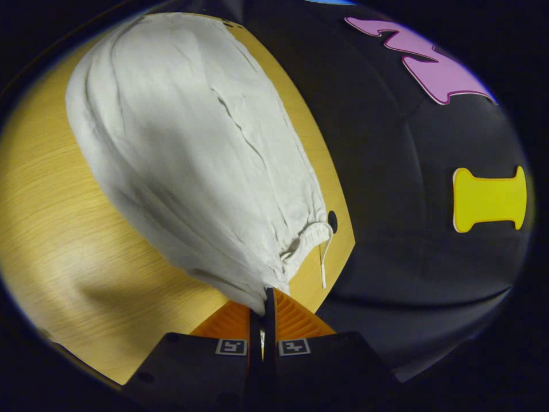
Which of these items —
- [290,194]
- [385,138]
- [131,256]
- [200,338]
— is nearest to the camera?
[200,338]

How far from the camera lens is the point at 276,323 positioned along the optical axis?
8.4 cm

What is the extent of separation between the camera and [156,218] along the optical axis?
4.64 inches

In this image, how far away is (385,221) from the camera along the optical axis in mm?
468

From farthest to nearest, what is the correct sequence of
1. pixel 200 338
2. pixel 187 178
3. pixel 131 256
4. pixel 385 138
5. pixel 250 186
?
pixel 385 138
pixel 250 186
pixel 187 178
pixel 131 256
pixel 200 338

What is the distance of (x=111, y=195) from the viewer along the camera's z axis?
9.6cm

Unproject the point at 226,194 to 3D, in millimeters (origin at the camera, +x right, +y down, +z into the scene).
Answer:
(-46, -12, 173)

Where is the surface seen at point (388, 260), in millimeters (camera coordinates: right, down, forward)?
(374, 195, 486)

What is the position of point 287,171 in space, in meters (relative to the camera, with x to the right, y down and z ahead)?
(0.022, -0.061, 0.285)

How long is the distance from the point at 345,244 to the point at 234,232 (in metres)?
0.410

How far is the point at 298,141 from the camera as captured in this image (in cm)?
34.2

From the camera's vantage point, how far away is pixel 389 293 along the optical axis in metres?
0.455

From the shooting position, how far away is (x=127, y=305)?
0.278 ft

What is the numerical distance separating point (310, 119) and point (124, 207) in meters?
0.543

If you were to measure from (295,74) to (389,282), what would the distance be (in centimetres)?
85.2

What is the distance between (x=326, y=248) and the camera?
33.8 centimetres

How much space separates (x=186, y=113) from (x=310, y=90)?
49.6cm

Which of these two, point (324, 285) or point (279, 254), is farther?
point (324, 285)

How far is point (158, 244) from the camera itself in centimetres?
11.9

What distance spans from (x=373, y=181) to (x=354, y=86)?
31.0 cm

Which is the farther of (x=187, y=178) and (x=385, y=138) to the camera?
(x=385, y=138)

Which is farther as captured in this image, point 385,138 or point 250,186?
point 385,138

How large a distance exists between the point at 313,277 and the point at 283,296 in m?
0.211
